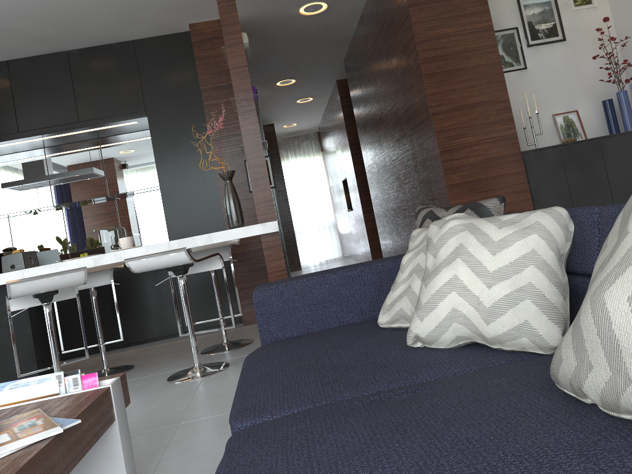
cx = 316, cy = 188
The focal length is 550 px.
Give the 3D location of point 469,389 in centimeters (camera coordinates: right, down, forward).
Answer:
(30, 40, 108)

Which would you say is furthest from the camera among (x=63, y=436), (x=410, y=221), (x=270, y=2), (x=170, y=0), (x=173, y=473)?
(x=410, y=221)

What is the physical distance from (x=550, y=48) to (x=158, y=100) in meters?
3.20

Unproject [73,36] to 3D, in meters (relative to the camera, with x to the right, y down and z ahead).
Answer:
(-1.95, -1.22, 4.39)

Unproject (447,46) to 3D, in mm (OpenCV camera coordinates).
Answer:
(890, -958, 3683)

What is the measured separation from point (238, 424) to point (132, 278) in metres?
3.57

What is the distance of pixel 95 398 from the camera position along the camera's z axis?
1499mm

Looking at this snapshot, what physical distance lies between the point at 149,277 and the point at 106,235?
37.2 inches

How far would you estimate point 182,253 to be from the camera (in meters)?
2.87

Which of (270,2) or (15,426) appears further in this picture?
(270,2)

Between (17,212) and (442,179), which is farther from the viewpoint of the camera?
(17,212)

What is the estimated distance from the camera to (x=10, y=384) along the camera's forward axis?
1633mm

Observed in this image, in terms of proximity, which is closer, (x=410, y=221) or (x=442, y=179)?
(x=442, y=179)

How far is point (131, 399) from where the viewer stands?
2793 mm

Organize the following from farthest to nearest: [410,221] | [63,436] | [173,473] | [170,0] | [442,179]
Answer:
[410,221]
[170,0]
[442,179]
[173,473]
[63,436]

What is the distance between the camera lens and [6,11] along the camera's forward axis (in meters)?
3.78

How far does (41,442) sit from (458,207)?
56.0 inches

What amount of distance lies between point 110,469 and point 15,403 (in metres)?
0.35

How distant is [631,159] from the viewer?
148 inches

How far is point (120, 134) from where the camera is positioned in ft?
16.7

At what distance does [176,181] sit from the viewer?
15.1ft

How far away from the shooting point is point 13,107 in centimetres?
456

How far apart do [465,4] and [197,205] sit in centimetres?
261
